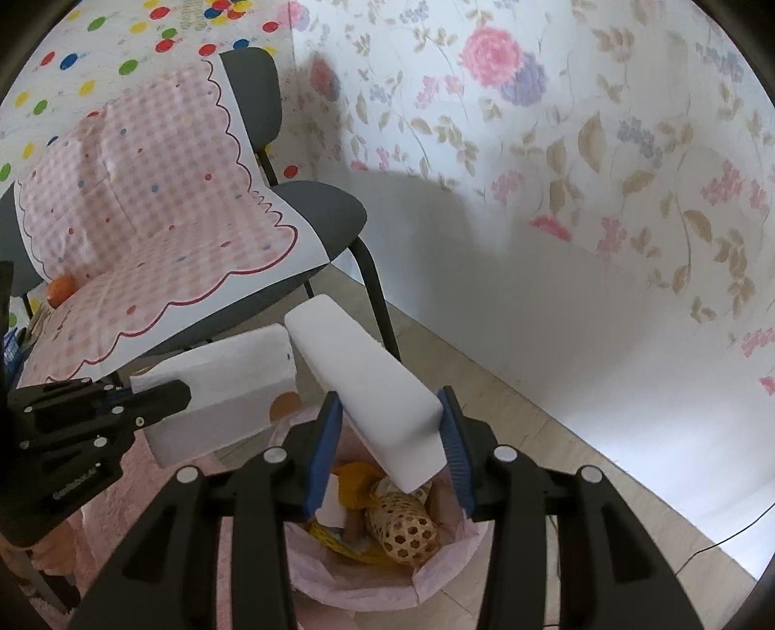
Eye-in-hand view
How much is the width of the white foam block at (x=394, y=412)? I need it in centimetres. I'd put it at 2.9 centimetres.
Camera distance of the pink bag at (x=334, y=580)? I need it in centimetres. Around 26.2 centimetres.
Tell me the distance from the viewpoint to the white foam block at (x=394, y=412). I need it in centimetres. I'd say 10.5 centimetres.
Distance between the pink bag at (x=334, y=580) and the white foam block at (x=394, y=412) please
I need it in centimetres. Close to 32.7 centimetres.
